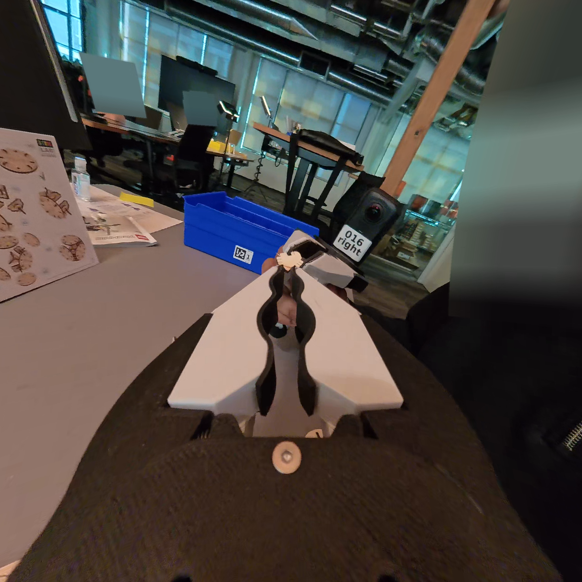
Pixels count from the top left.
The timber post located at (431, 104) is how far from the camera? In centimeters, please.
Approximately 226.9 cm
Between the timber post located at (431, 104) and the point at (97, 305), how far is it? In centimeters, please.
Approximately 305.3 cm
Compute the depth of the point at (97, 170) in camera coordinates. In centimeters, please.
Approximately 243.8 cm
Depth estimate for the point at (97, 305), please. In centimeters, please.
Approximately 30.7 cm
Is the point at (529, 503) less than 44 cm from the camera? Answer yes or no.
Yes
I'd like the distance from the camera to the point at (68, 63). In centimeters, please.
Approximately 166.8 cm
